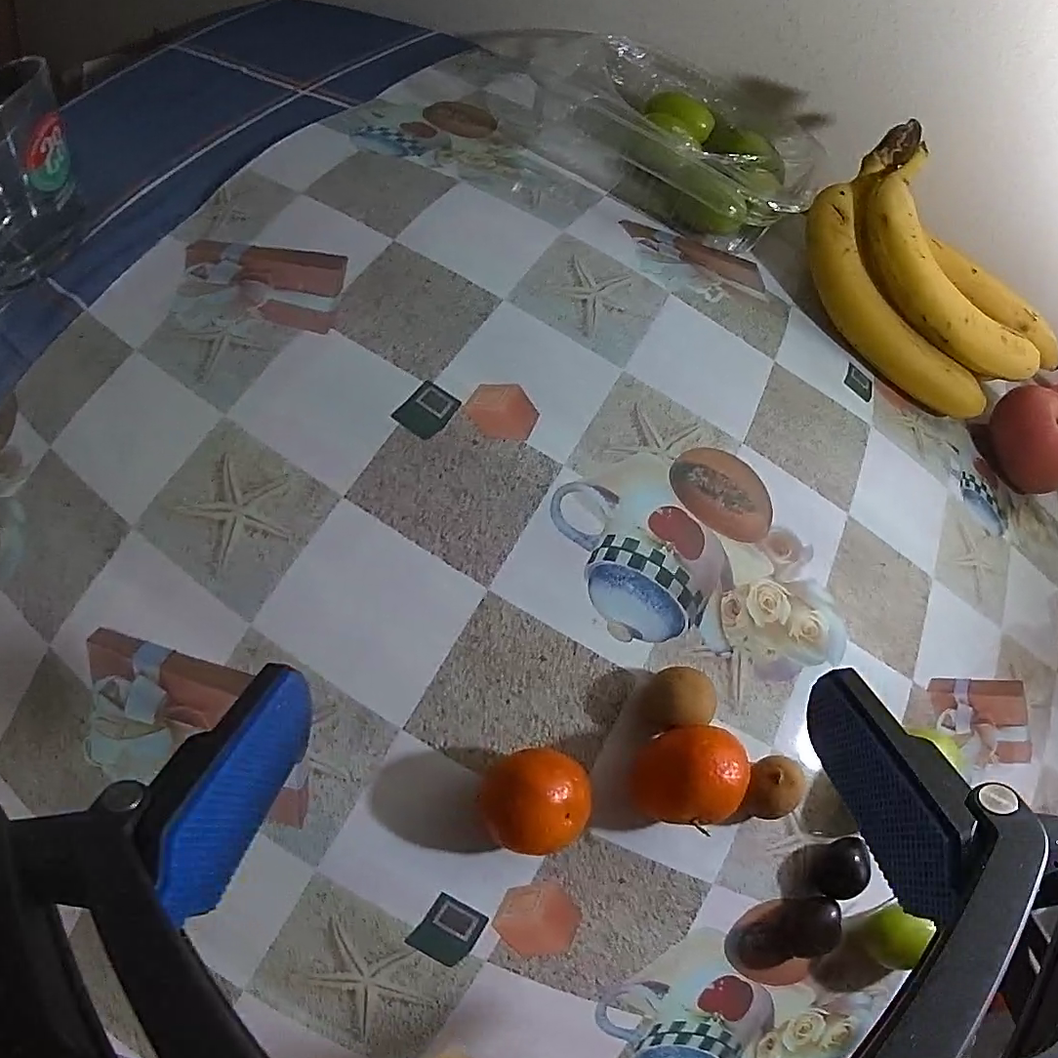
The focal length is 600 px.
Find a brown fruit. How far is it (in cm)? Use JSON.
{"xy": [681, 698], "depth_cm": 20.1}
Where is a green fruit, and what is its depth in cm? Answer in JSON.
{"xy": [681, 107], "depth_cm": 35.5}
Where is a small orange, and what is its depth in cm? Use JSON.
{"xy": [535, 794], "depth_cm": 16.8}
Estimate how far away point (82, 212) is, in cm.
24.3
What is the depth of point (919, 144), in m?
0.28
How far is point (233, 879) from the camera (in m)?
0.15
